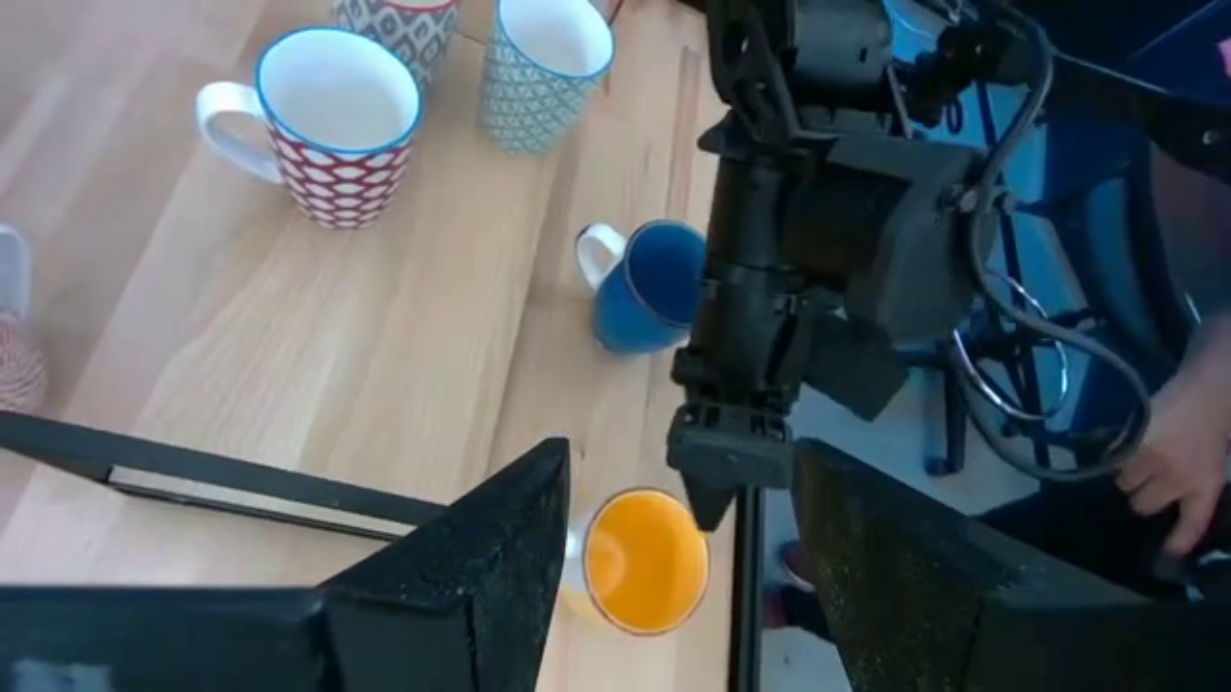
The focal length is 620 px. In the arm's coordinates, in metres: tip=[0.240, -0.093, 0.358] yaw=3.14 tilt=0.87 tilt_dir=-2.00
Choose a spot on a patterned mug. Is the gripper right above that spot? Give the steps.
Patterned mug: pixel (420, 41)
Where the gripper would land: (396, 587)
Offset right in the image ≈ -0.050 m (measured parallel to the ground, though from here the point appears right of the landing spot)
Offset up in the image ≈ 0.333 m
Image right, in the arm's axes = (cos(yaw), sin(yaw)) = (cos(3.14), sin(3.14)) = (-1.000, 0.002)
Image up, in the arm's axes = (-sin(yaw), cos(yaw)) = (-0.002, -1.000)
Move = offset right × image right + offset up × image up = -0.050 × (-1.000, 0.002) + 0.333 × (-0.002, -1.000) = (0.049, -0.333) m
Goal = tip + move = (0.240, -0.093) + (0.049, -0.333) = (0.289, -0.426) m
Distance to move = √(0.049² + (-0.333)²) = 0.337 m
Lined up (within 0.02 m)? 0.337 ≥ 0.02, so no
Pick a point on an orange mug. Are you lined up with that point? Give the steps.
Orange mug: pixel (626, 531)
Where the gripper would land: (396, 587)
Offset right in the image ≈ 0.128 m
Offset up in the image ≈ 0.033 m
Image right, in the arm's axes = (cos(yaw), sin(yaw)) = (cos(3.14), sin(3.14)) = (-1.000, 0.002)
Image up, in the arm's axes = (-sin(yaw), cos(yaw)) = (-0.002, -1.000)
Move = offset right × image right + offset up × image up = 0.128 × (-1.000, 0.002) + 0.033 × (-0.002, -1.000) = (-0.128, -0.033) m
Goal = tip + move = (0.240, -0.093) + (-0.128, -0.033) = (0.112, -0.126) m
Distance to move = √((-0.128)² + (-0.033)²) = 0.132 m
Lined up (within 0.02 m)? 0.132 ≥ 0.02, so no
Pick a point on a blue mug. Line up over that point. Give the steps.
Blue mug: pixel (643, 279)
Where the gripper would land: (396, 587)
Offset right in the image ≈ 0.144 m
Offset up in the image ≈ 0.225 m
Image right, in the arm's axes = (cos(yaw), sin(yaw)) = (cos(3.14), sin(3.14)) = (-1.000, 0.002)
Image up, in the arm's axes = (-sin(yaw), cos(yaw)) = (-0.002, -1.000)
Move = offset right × image right + offset up × image up = 0.144 × (-1.000, 0.002) + 0.225 × (-0.002, -1.000) = (-0.144, -0.225) m
Goal = tip + move = (0.240, -0.093) + (-0.144, -0.225) = (0.096, -0.318) m
Distance to move = √((-0.144)² + (-0.225)²) = 0.267 m
Lined up before moving (within 0.02 m)? 0.267 ≥ 0.02, so no
